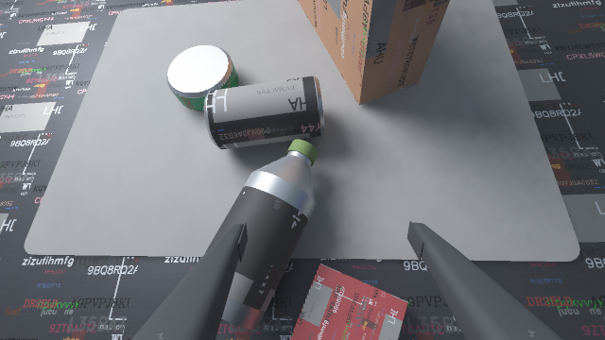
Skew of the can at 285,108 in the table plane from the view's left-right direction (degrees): 6
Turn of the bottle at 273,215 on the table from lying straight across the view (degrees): 64
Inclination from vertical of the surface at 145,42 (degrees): 90
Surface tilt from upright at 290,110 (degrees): 54
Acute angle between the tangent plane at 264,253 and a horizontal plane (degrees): 35
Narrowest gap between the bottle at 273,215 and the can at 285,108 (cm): 1.0
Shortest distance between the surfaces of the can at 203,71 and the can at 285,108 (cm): 1.3
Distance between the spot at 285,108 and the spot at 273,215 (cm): 11.3
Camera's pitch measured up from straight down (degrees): 25
